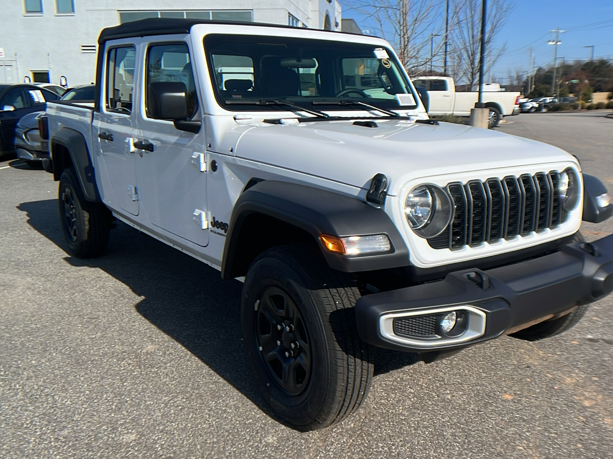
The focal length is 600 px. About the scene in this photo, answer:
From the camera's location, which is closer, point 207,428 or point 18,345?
point 207,428

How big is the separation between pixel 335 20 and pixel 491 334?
36199 millimetres

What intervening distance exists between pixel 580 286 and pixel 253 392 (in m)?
1.78

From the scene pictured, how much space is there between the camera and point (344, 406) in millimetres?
2668

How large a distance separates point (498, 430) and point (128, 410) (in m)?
1.87

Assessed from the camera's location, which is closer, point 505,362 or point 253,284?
point 253,284

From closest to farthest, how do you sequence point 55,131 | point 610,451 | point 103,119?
point 610,451
point 103,119
point 55,131

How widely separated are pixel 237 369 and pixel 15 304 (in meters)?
2.17

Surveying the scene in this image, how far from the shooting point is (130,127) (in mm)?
4461

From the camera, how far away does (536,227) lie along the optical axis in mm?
2895

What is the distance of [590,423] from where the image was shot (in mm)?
2862

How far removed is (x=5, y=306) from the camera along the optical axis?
466cm

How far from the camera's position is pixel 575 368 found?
11.2ft

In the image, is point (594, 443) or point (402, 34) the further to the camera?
point (402, 34)

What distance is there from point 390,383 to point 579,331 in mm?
1544

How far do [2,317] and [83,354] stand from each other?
3.41ft

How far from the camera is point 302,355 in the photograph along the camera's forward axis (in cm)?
284

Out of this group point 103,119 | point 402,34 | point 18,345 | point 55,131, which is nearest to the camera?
point 18,345

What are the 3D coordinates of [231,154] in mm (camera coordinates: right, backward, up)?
(-413, -3310, 412)

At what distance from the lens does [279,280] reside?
8.99 feet

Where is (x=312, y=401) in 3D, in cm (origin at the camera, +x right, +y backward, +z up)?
(3, -272, -79)

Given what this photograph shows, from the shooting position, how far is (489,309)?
2399mm

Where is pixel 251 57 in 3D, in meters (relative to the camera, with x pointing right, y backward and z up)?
(-0.36, -3.87, 1.11)
